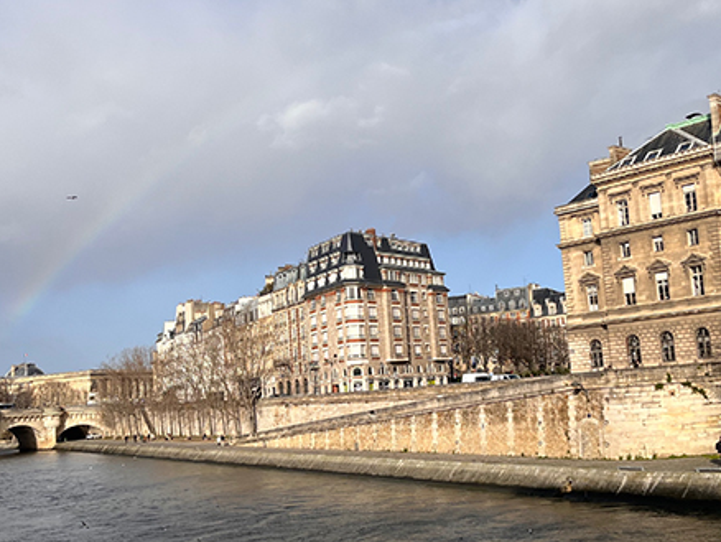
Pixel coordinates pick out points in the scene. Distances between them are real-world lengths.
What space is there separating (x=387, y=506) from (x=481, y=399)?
1264 centimetres

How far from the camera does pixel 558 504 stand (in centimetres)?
3646

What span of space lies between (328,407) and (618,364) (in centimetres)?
2760

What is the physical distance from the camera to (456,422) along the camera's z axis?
5207cm

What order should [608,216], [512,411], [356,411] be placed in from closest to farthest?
[512,411] < [608,216] < [356,411]

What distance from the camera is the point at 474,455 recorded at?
1963 inches

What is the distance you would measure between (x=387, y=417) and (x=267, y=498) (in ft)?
43.1

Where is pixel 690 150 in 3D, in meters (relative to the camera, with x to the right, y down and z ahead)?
(21.66, -7.89, 53.66)

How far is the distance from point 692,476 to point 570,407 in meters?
12.6

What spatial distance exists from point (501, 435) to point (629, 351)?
1272cm

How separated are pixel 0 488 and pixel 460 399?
35.8 m

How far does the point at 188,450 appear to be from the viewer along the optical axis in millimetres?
78315

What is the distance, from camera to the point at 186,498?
50347mm

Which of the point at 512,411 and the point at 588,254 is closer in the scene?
the point at 512,411

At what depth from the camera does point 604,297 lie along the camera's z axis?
57.7 meters

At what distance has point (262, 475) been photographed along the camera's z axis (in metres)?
59.6

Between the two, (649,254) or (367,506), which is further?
(649,254)

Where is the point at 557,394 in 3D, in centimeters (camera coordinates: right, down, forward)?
(1125, 707, 4706)

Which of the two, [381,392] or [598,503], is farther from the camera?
[381,392]

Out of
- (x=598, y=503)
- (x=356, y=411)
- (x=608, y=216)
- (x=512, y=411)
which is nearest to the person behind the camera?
(x=598, y=503)

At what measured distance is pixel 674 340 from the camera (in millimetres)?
53018

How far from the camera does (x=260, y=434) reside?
240 feet

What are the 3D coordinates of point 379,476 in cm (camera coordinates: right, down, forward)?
(118, 1247, 5061)
